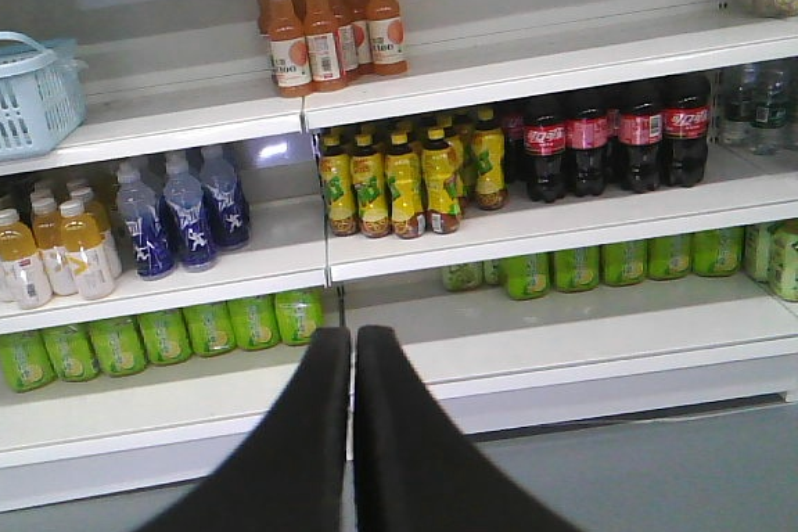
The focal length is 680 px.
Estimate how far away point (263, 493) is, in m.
0.069
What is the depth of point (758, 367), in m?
1.318
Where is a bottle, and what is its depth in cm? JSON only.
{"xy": [384, 9], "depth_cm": 127.4}
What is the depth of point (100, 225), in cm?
128.5
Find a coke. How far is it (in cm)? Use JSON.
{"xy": [685, 115], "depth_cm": 127.9}
